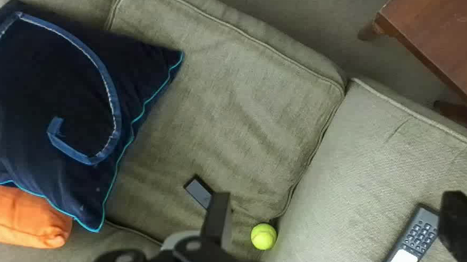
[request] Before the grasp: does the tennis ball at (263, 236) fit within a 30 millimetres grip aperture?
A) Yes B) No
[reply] B) No
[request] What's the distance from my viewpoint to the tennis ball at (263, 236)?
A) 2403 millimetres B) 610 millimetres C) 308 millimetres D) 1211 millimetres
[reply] B) 610 millimetres
